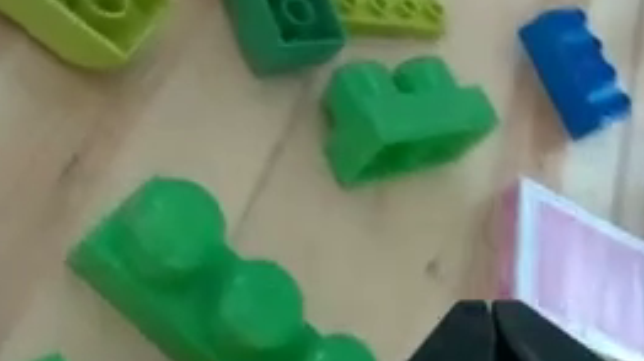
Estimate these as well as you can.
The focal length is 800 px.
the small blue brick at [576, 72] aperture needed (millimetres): 31
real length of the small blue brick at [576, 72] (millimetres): 63
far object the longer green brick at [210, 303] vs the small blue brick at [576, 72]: small blue brick
